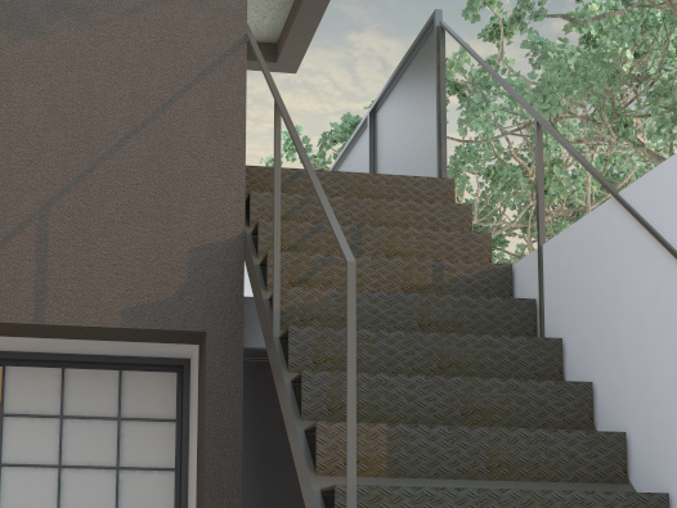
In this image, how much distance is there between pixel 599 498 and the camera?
145 inches

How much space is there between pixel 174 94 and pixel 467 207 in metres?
1.53

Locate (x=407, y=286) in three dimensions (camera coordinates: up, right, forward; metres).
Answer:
(-0.14, 0.30, 5.06)

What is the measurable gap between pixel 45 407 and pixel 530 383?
2.69 meters

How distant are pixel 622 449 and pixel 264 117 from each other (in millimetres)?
15270

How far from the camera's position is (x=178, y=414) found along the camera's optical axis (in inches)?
232

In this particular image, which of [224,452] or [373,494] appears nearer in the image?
[373,494]

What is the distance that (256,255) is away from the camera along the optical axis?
205 inches

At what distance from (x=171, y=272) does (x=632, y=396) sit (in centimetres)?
223

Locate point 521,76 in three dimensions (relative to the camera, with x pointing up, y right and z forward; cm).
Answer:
(148, 154, 1019)

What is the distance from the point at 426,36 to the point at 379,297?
2.51m

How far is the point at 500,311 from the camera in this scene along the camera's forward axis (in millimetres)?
4858

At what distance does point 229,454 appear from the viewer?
514 centimetres

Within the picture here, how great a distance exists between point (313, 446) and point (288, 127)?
1269 millimetres

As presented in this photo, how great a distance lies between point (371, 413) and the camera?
410cm

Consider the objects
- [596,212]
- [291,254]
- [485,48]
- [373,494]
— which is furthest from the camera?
[485,48]

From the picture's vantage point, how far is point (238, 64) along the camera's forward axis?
568 cm

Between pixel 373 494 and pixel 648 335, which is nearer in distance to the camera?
pixel 373 494

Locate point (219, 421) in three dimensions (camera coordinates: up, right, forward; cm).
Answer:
(-76, -54, 517)

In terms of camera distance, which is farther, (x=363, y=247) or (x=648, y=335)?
(x=363, y=247)

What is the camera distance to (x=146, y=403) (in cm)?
589

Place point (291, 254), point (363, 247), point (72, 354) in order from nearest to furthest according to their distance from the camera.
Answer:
point (291, 254), point (363, 247), point (72, 354)

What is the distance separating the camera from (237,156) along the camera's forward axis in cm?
555
